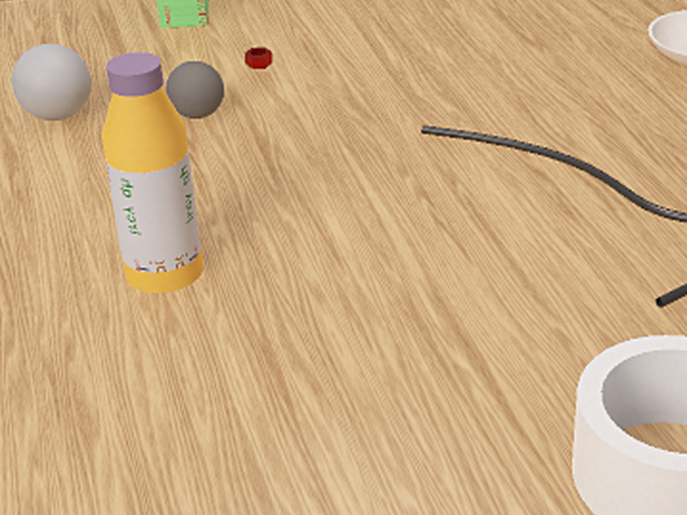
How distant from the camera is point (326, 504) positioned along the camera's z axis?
61.9 cm

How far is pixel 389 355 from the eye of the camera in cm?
71.2

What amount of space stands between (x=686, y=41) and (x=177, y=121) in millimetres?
490

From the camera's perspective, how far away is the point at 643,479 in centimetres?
56.7

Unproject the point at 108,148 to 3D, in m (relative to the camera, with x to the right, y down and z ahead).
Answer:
(-0.133, -0.062, 0.728)

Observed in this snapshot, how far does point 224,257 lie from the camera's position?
31.58 inches

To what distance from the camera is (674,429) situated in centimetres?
64.9

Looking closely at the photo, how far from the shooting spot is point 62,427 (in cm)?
67.6

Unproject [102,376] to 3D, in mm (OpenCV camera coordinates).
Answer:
(-132, 65, 710)

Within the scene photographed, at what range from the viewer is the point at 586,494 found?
606 mm

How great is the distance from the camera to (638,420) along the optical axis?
65.1cm

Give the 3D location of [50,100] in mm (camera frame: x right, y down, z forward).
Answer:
(-211, -114, 934)

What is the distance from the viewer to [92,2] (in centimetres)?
115.5
